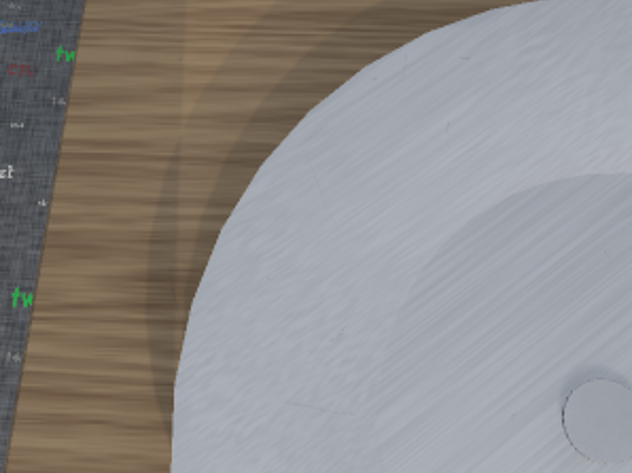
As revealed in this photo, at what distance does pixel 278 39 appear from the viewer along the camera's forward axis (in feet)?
0.842

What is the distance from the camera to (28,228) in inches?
38.71

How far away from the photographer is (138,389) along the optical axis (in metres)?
0.220

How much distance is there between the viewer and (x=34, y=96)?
104.7cm

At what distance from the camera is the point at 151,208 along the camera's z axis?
0.782ft

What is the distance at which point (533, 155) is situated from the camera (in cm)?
23.1

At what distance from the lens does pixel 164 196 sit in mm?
240
